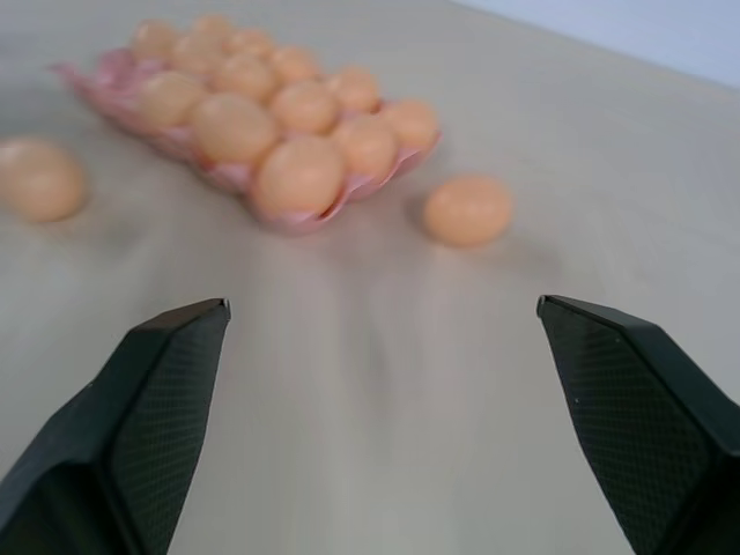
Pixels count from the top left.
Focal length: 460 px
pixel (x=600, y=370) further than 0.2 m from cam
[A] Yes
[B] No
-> [B]
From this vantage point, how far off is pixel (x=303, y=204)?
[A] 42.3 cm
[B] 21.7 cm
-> [B]
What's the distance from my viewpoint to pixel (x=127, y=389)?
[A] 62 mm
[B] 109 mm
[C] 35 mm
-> [A]
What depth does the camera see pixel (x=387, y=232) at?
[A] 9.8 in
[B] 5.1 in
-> [A]
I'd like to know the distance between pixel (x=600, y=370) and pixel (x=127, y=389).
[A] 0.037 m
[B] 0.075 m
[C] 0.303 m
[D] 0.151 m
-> [B]
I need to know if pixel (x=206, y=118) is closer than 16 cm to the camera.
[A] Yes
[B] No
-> [B]
